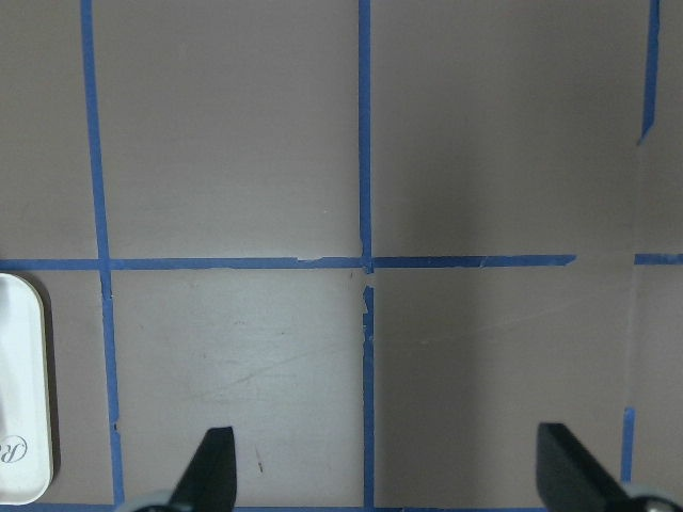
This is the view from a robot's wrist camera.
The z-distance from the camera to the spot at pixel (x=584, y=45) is forty-two centimetres.
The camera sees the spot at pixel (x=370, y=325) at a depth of forty-five centimetres.
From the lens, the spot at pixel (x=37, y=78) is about forty-four centimetres away.
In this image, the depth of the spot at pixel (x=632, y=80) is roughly forty-two centimetres.
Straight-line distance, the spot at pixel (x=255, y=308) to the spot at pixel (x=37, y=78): twenty-eight centimetres.
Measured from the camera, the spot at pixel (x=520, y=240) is forty-four centimetres away.
